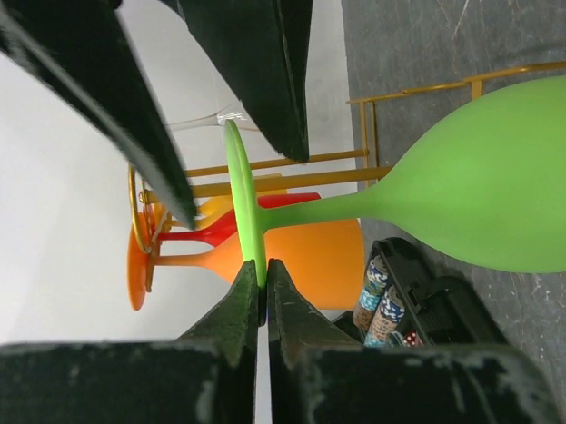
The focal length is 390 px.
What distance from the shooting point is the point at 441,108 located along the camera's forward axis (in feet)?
1.52

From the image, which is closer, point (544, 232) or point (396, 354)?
point (396, 354)

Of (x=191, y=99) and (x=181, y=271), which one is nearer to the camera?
(x=191, y=99)

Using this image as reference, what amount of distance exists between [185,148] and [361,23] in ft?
1.18

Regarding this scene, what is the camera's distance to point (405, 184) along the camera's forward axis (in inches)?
5.73

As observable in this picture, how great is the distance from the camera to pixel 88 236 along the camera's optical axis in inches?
27.50

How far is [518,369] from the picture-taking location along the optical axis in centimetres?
3.3

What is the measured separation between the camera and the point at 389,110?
58.0 cm

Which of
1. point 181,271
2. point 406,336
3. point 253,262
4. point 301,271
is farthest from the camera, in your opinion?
point 181,271

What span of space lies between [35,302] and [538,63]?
819 mm

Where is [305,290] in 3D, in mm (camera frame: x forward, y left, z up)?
(286, -16, -58)

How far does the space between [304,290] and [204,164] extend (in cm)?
47.9

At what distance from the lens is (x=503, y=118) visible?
0.14 meters

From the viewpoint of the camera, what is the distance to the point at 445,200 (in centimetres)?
13.8

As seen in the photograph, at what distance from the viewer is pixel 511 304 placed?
1.329 feet

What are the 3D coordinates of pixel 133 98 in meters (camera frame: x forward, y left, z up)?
(0.101, 0.039, 0.029)

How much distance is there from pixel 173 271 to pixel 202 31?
64.7cm

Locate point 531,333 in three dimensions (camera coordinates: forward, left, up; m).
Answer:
(0.386, -0.243, -0.119)

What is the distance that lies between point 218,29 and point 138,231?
0.17m

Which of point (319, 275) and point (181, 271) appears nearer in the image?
point (319, 275)

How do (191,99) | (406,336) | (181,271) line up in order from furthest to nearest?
(181,271)
(191,99)
(406,336)

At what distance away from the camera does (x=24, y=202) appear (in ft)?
2.19

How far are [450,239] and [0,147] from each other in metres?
0.74
